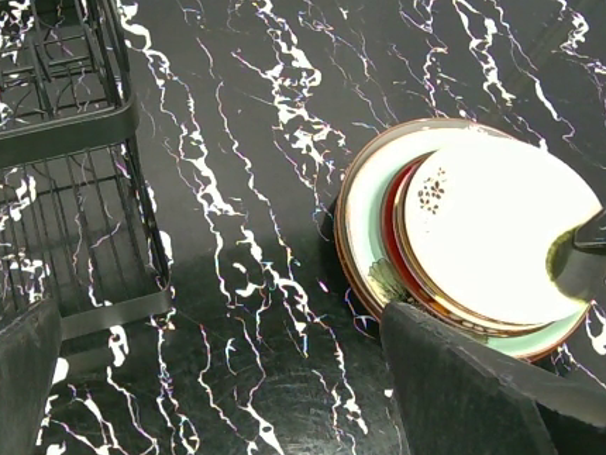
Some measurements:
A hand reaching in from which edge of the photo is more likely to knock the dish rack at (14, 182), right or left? left
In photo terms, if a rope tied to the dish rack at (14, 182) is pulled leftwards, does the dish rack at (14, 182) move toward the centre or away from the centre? away from the centre
